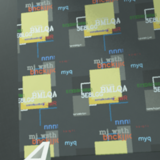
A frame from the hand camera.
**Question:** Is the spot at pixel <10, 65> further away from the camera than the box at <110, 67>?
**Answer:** Yes

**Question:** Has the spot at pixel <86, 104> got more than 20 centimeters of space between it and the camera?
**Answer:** Yes

